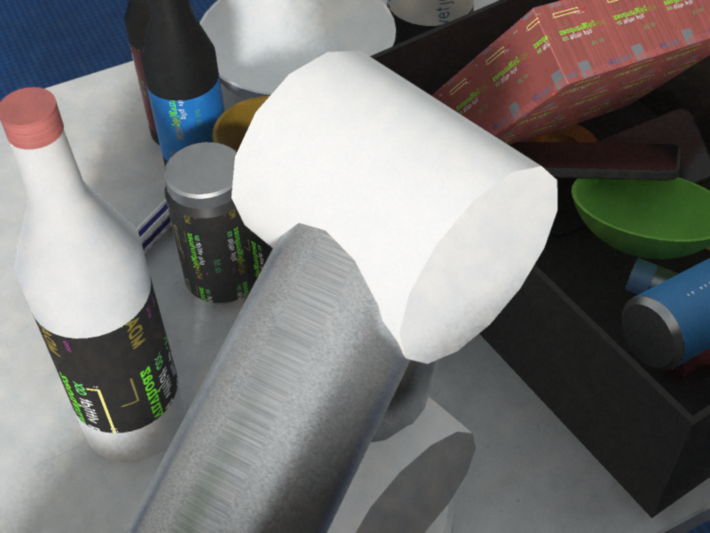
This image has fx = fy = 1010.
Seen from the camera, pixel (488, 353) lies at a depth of 0.784 metres.
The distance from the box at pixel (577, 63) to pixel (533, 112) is 0.056 metres.
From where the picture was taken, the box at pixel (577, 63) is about 0.697 metres away.
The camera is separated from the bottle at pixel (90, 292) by 0.587 metres.
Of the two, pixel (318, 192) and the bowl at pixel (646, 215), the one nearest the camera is pixel (318, 192).
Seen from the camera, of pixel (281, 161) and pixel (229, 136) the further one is pixel (229, 136).
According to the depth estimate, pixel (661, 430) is 0.629 metres from the camera.
